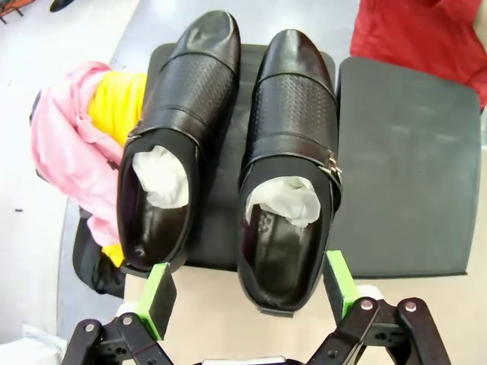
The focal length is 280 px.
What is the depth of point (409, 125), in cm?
27.2
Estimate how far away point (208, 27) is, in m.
0.248
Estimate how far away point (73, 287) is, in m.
1.233
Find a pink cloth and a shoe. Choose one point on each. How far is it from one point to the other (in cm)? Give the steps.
Pink cloth: pixel (71, 151), depth ~ 59.4 cm
Shoe: pixel (293, 125), depth ~ 21.0 cm
Offset across the image ~ 47.2 cm
Depth offset = 59.4 - 21.0 = 38.4 cm
Straight-line distance = sqrt(offset across the image**2 + depth offset**2) = sqrt(47.2**2 + 38.4**2) = 60.8 cm
